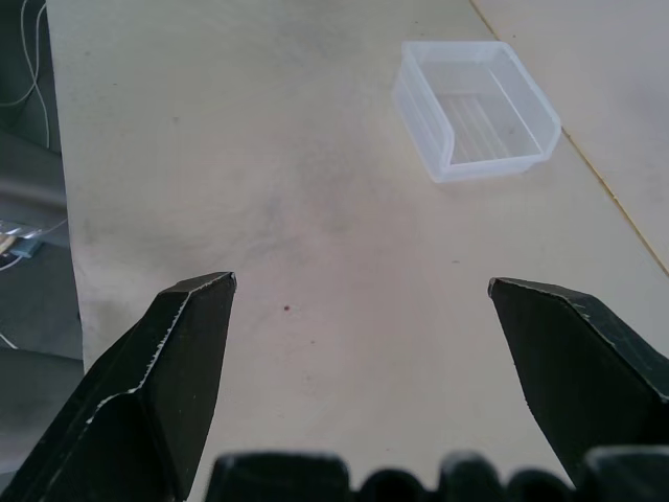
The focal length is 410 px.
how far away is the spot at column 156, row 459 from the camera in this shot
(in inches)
It's roughly 2.5 inches from the lens.
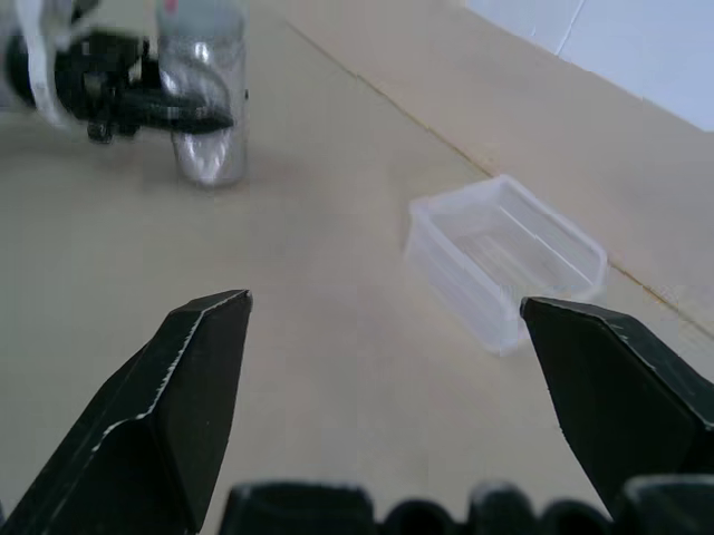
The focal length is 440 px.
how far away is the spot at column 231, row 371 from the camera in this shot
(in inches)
It's roughly 3.5 inches from the lens.
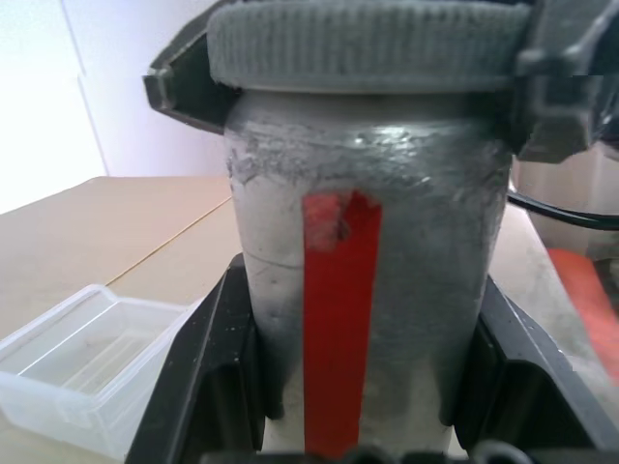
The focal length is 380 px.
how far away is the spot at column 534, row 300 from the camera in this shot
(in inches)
It's roughly 10.4 inches from the lens.
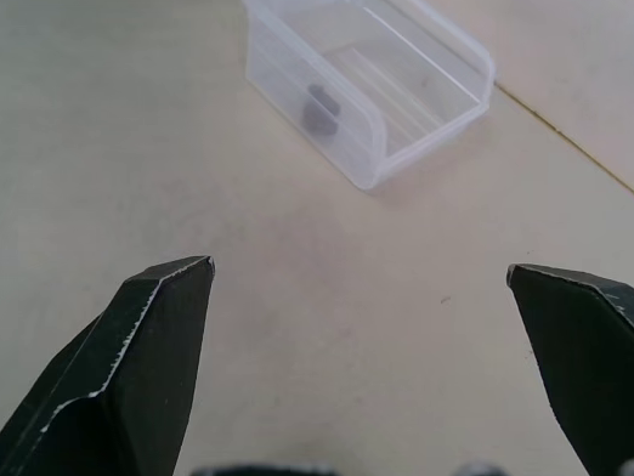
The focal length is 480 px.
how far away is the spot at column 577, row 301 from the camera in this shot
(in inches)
It's roughly 3.0 inches from the lens.
